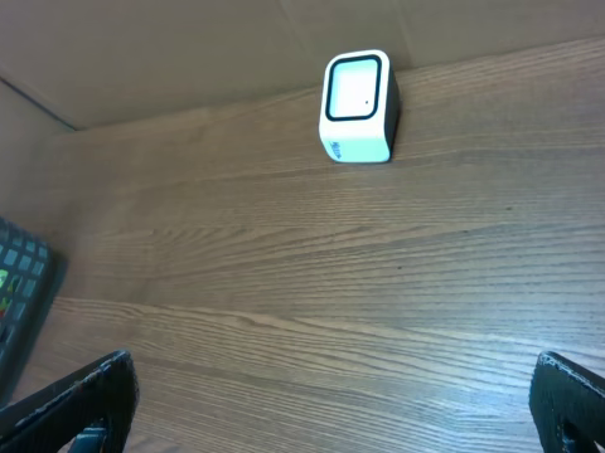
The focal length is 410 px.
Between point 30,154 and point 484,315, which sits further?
point 30,154

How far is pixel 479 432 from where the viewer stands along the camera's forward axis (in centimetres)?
35.6

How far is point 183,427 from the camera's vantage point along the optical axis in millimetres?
499

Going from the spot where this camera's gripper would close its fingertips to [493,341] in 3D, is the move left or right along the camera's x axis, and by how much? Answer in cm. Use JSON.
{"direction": "right", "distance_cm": 17.8}

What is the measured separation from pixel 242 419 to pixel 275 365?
69mm

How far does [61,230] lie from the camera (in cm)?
81.2

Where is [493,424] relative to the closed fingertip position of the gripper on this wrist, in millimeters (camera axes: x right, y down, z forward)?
(165, 144, 258)

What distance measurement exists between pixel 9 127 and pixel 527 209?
1.084 meters

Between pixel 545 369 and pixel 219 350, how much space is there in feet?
1.580

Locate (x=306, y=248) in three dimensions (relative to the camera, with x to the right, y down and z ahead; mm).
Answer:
(7, 28, 531)

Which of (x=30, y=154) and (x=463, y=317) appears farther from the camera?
(x=30, y=154)

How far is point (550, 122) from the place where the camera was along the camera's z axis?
1.480ft

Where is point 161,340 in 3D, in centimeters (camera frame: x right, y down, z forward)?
(-19.2, 15.7, 57.5)

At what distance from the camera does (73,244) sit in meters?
0.771

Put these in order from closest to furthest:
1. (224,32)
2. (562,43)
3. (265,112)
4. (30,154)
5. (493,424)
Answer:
(493,424), (562,43), (224,32), (265,112), (30,154)

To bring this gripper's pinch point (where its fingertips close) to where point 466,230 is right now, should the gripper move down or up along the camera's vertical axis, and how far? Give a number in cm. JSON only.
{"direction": "up", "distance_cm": 2.9}

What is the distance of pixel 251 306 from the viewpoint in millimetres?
531

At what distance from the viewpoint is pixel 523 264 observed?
399 mm

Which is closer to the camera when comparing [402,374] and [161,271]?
[402,374]

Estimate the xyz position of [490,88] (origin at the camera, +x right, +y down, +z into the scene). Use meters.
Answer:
(0.243, -0.178, 0.508)

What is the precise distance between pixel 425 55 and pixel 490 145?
0.583 ft

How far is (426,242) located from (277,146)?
293 millimetres

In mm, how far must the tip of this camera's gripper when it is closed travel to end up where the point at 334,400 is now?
367

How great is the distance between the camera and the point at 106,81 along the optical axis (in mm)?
812

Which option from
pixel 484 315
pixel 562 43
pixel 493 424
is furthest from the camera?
pixel 562 43

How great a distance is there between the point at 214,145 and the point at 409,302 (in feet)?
1.454

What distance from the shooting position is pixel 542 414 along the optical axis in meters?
0.087
